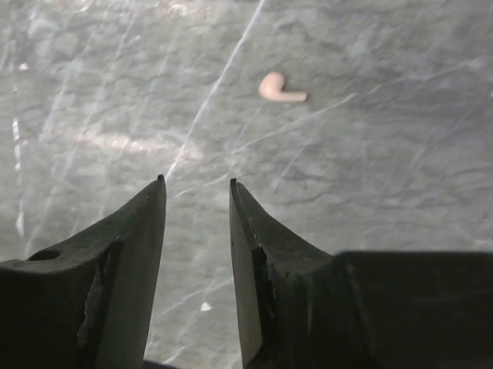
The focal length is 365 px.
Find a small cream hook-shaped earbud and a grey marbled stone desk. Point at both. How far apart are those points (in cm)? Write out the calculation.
Small cream hook-shaped earbud: at (279, 89), depth ≈ 24.9 cm
Grey marbled stone desk: at (44, 45), depth ≈ 27.3 cm
Gap across the image ≈ 17.6 cm
Depth gap = 27.3 - 24.9 = 2.4 cm
Straight-line distance = √(gap across the image² + depth gap²) = √(17.6² + 2.4²) = 17.8 cm
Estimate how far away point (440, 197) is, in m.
0.25
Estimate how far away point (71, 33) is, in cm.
26.7
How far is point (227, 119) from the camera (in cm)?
26.1
